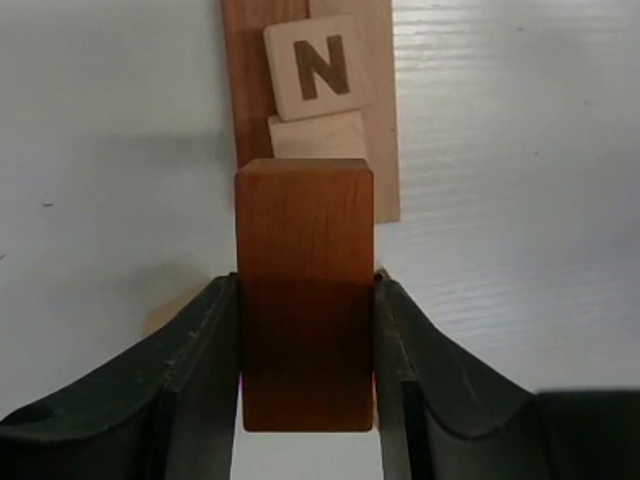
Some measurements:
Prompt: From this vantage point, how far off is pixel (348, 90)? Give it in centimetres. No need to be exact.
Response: 20

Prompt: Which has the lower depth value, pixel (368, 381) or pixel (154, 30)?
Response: pixel (368, 381)

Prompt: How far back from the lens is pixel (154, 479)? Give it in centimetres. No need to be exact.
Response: 8

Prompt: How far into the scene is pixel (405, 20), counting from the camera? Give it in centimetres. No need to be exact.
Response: 24

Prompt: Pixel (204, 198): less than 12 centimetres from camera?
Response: nope

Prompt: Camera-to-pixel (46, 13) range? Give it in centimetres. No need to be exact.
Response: 22

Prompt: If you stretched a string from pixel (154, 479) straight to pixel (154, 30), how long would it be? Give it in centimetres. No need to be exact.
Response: 19

